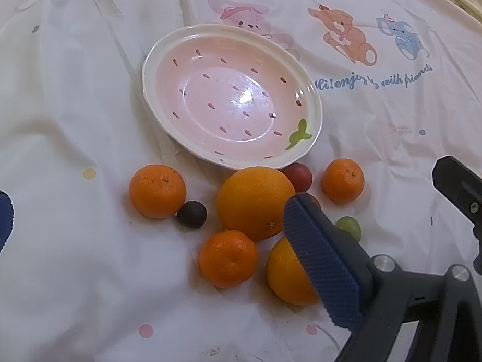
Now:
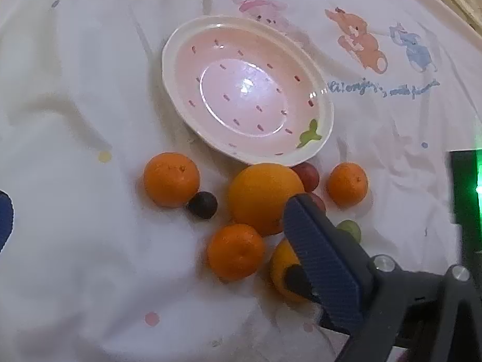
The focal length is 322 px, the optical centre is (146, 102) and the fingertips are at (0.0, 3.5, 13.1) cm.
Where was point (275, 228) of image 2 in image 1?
[267, 232]
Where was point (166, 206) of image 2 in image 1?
[154, 218]
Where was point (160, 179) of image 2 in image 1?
[144, 191]
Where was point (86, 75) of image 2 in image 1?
[69, 95]
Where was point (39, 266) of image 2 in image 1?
[32, 282]
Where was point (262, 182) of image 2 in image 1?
[251, 187]
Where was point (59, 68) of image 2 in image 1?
[41, 91]
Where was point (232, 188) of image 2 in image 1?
[221, 196]
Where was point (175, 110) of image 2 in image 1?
[158, 123]
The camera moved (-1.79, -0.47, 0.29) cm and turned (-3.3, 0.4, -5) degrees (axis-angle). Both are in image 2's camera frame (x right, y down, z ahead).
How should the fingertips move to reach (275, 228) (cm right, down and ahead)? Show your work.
In image 1: (267, 232)
Lens distortion: too large to triangulate
Depth by eye: about 22.2 cm
Right of the camera: about 10.0 cm
Down from the camera: about 9.8 cm
Offset = (right, down, depth) - fingertips = (10.0, 9.8, 22.2) - (0.0, 3.5, 13.1) = (10.0, 6.3, 9.1) cm
Between the fingers? no
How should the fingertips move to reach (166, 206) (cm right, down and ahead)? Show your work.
In image 1: (154, 218)
Lens distortion: small
Without the rotation = (154, 218) rotated by (3.3, -0.4, 5) degrees = (142, 198)
Shift in x = 142 - 166 = -24 px
Pixels from centre = 142 - 146 = -4 px
Depth = (focal length * move right - pixels from centre * move ahead) / shift = (322 * (-1.79) - (-4) * 0.29) / (-24) = (-576.38 - (-1.16)) / (-24) = -575.22 / (-24) = 24.0 cm
Right of the camera: about 1.5 cm
Down from the camera: about 8.0 cm
Offset = (right, down, depth) - fingertips = (1.5, 8.0, 24.0) - (0.0, 3.5, 13.1) = (1.5, 4.5, 10.9) cm
Between the fingers? no
